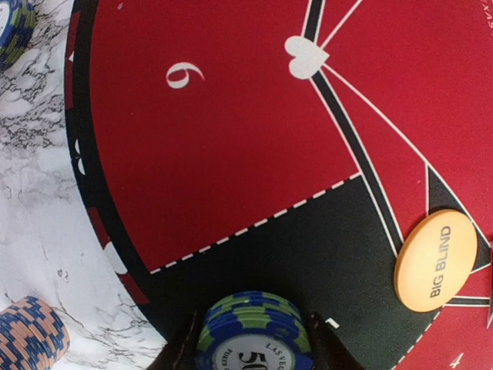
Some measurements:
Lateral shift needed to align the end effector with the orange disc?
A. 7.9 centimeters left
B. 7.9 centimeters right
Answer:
B. 7.9 centimeters right
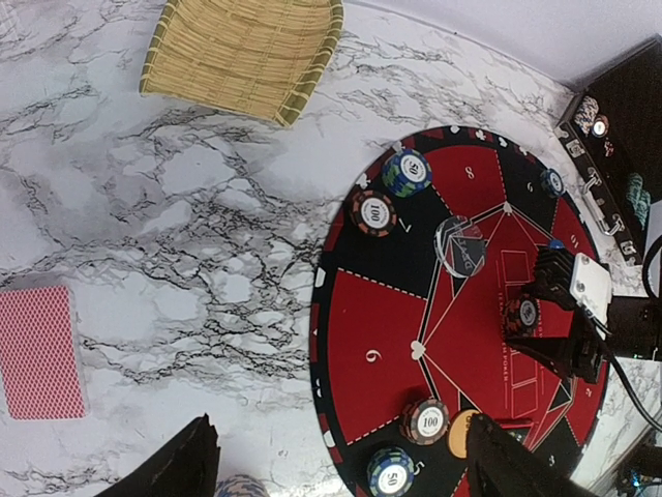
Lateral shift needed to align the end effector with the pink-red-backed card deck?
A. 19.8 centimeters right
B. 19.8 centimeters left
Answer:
B. 19.8 centimeters left
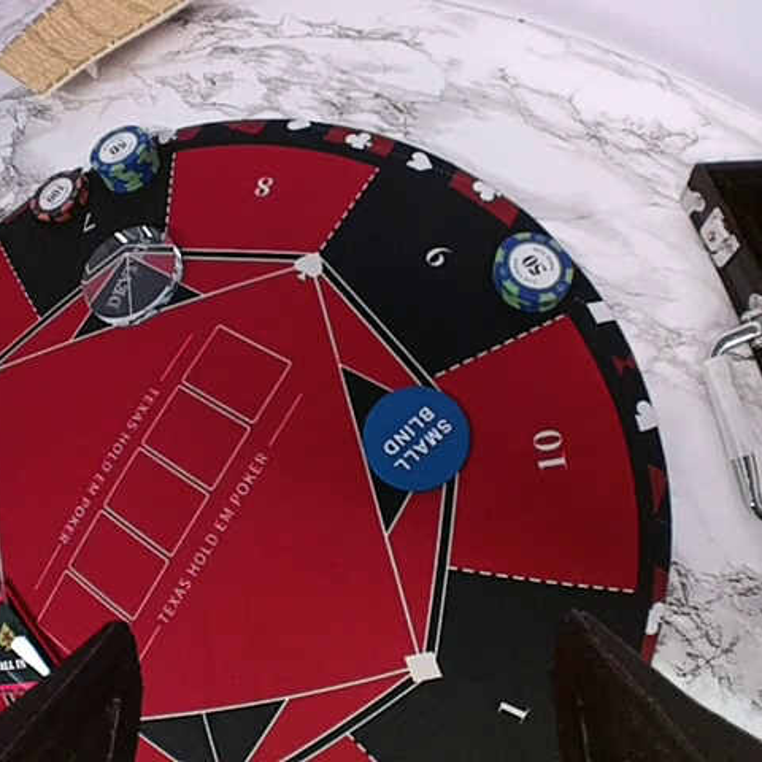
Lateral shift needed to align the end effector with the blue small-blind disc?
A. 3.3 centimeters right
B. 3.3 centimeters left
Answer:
A. 3.3 centimeters right
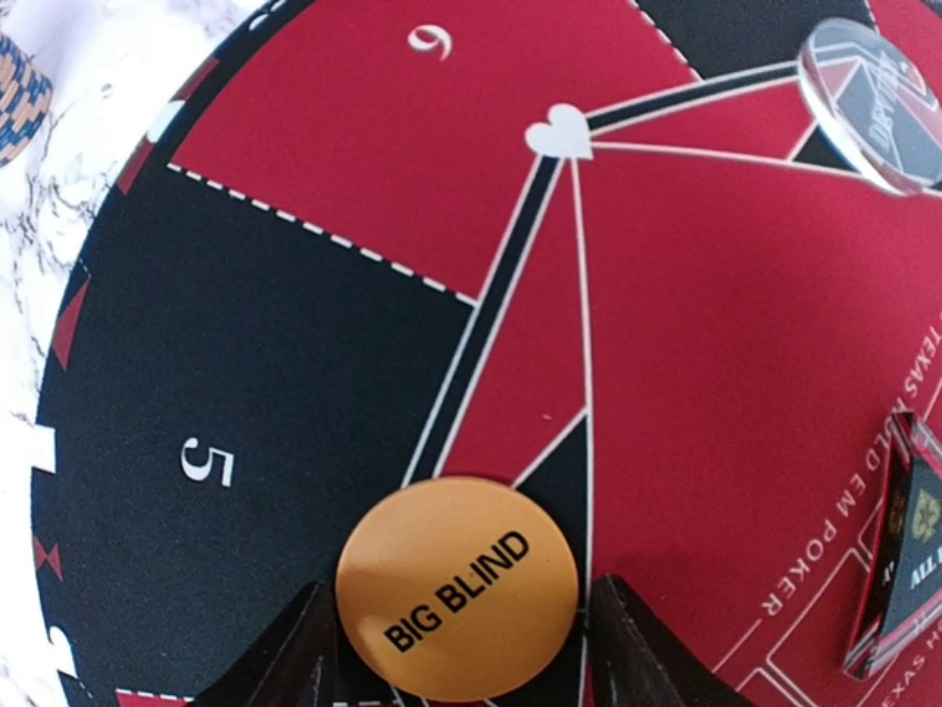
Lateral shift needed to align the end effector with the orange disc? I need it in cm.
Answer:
0.1 centimeters left
